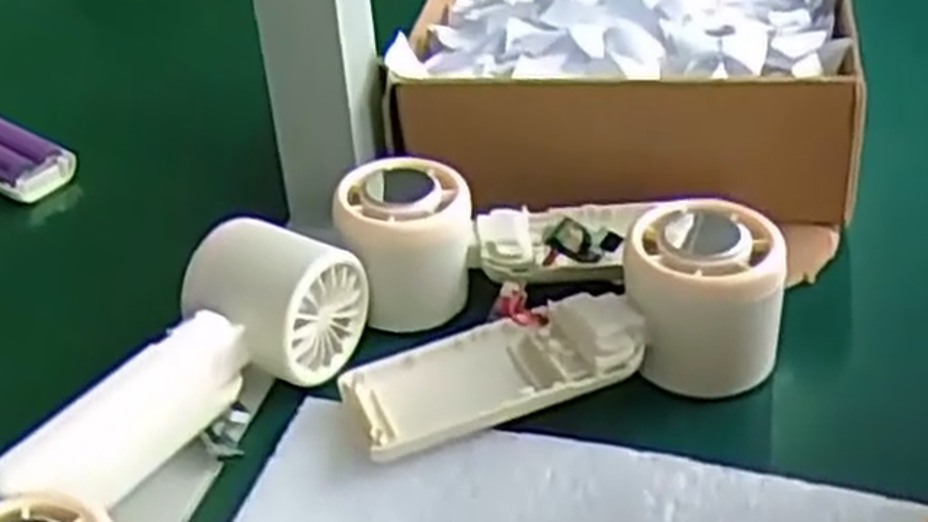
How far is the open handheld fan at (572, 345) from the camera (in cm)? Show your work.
Edge pixels: (340, 377), (785, 292)
Actual span ≈ 16.8 cm
Apparent span = √((785 - 340)² + (377 - 292)²) = 453 px
Focal length ≈ 1110 px
Depth = focal length · actual span / apparent span = 1110 · 16.8 / 453 = 41.2 cm
